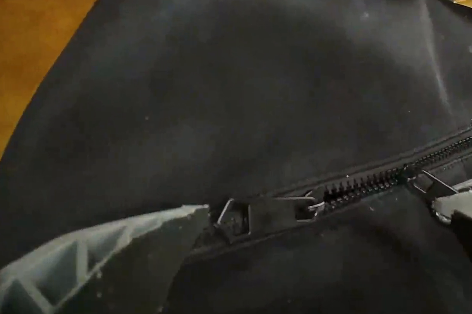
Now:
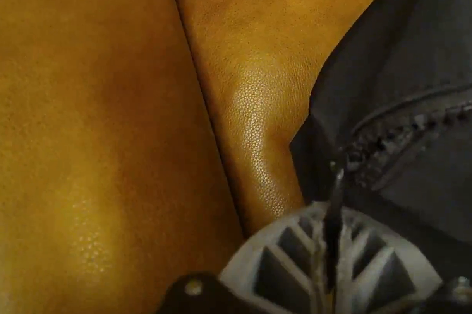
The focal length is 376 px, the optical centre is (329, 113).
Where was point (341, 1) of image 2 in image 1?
hidden
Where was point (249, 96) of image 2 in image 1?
out of view
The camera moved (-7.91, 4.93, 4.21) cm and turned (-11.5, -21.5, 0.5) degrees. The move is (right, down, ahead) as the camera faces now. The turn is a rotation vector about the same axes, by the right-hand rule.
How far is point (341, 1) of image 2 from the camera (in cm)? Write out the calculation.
Match in image 1: hidden, so can't triangulate
Depth: about 33.3 cm
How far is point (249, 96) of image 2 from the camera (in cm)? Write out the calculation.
Match in image 1: out of view, so can't triangulate
Depth: about 28.9 cm
